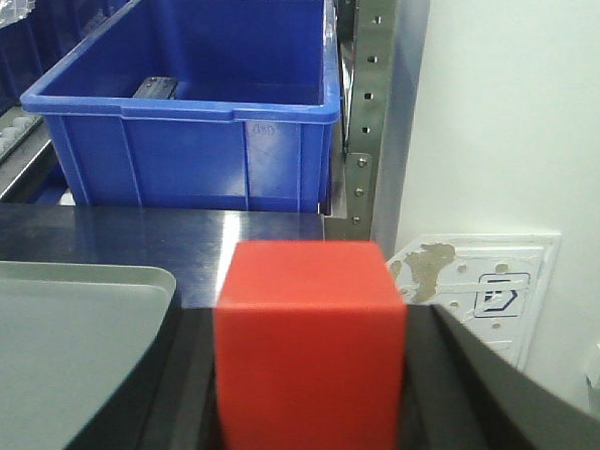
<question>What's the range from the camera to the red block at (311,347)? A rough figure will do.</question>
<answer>9 cm</answer>
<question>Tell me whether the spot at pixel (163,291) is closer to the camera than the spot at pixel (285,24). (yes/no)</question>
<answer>yes</answer>
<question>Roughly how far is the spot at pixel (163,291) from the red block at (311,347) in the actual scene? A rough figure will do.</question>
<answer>40 cm</answer>
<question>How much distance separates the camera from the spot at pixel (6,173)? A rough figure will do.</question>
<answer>69 cm</answer>
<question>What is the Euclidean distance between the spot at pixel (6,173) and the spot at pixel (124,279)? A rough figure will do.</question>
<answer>34 cm</answer>
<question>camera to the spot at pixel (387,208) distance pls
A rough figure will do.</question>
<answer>89 cm</answer>
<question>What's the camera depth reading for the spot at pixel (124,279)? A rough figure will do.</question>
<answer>47 cm</answer>
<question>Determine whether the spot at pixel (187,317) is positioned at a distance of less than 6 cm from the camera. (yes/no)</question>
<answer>no</answer>
